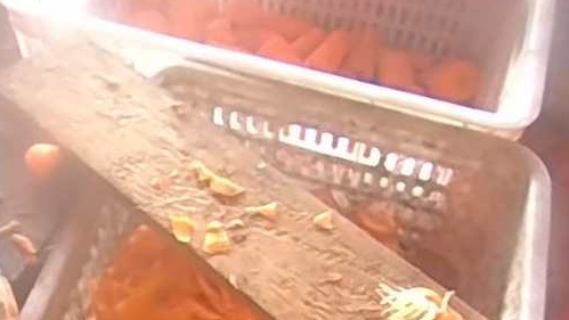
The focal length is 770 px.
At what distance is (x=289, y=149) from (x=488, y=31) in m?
0.38

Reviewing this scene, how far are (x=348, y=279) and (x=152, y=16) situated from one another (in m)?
0.53

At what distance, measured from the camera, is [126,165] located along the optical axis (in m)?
0.60

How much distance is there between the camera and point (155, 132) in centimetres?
62.1

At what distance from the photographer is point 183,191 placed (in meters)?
0.59

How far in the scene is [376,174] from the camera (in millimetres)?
746

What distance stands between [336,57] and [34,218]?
544mm

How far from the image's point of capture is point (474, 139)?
67.7 cm

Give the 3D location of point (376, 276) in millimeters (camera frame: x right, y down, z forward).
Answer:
(64, 83, 572)

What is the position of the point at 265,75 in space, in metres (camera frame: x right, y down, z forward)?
(-0.019, -0.075, 0.687)

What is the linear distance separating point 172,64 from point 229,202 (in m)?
0.17

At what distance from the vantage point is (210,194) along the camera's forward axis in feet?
1.94

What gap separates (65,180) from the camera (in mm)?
593

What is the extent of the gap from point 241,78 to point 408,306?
0.26m

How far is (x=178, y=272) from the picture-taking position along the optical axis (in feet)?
2.25

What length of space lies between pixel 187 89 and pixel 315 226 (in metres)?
0.20

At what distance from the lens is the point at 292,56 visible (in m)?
1.00

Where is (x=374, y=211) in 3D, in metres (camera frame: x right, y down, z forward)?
(0.086, 0.050, 0.785)
